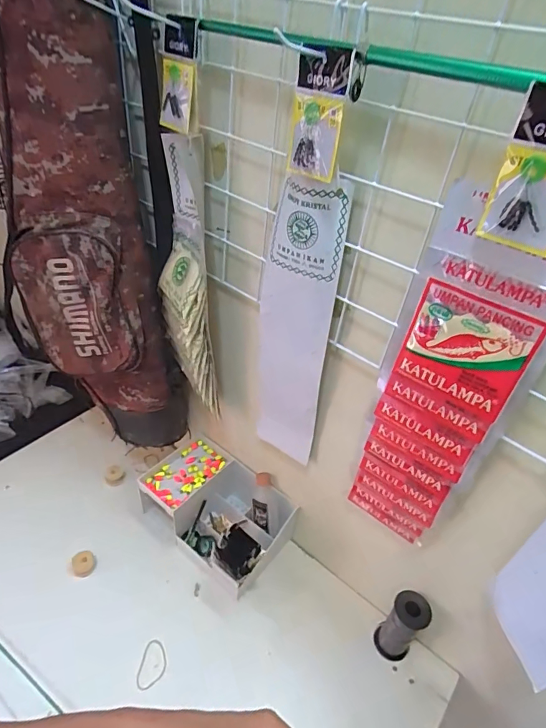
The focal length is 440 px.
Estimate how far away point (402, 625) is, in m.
0.61
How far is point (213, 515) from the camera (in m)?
0.70
